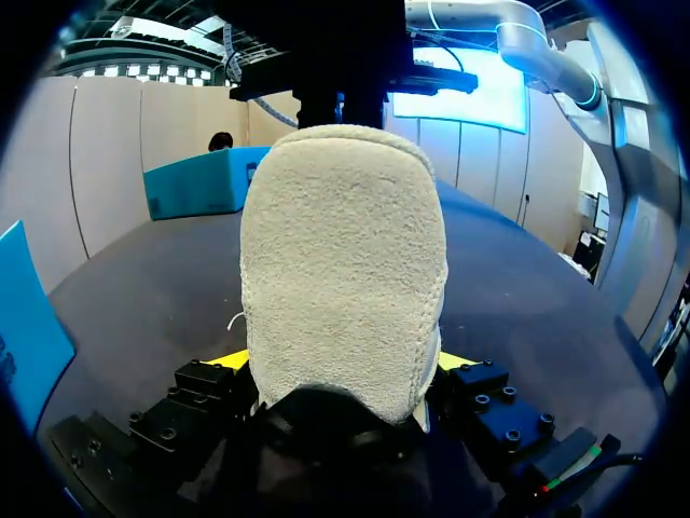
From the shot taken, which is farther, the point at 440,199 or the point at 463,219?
the point at 440,199

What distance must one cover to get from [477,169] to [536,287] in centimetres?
208.4

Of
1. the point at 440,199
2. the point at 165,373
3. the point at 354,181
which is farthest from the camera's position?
the point at 440,199

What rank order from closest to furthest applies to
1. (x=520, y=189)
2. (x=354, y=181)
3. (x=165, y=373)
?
(x=354, y=181)
(x=165, y=373)
(x=520, y=189)

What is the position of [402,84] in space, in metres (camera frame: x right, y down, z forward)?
(0.031, -0.093, 0.088)

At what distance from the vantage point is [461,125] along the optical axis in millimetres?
1624

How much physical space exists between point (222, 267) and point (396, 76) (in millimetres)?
247

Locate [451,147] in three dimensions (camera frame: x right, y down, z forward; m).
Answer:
(1.013, -1.096, 1.765)

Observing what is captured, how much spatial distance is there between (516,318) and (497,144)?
7.081 feet

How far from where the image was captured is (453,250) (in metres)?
0.278

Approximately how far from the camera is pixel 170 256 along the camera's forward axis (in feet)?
0.871

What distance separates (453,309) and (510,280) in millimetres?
109

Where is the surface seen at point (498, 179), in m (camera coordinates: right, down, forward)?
(1.560, -0.847, 1.785)

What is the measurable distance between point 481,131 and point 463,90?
225.3cm

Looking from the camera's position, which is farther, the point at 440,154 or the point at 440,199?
the point at 440,154

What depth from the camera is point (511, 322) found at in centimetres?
15.5

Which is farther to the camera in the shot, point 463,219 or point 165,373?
point 463,219

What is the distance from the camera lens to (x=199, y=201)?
0.431 meters

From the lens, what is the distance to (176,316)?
0.160 metres

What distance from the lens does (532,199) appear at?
5.635 ft

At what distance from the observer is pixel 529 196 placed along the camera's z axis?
67.68 inches

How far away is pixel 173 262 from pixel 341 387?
0.979 ft

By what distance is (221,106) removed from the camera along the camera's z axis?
1924 millimetres
